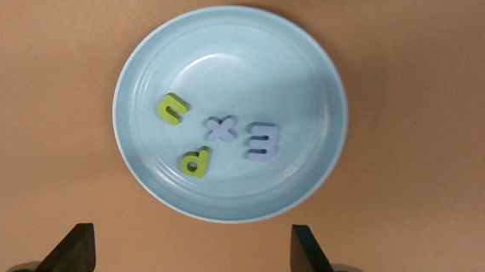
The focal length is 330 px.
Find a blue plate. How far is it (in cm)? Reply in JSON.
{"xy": [249, 89], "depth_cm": 29.4}
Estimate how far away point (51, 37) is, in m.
0.295
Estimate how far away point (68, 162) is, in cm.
34.1
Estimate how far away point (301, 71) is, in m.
0.280
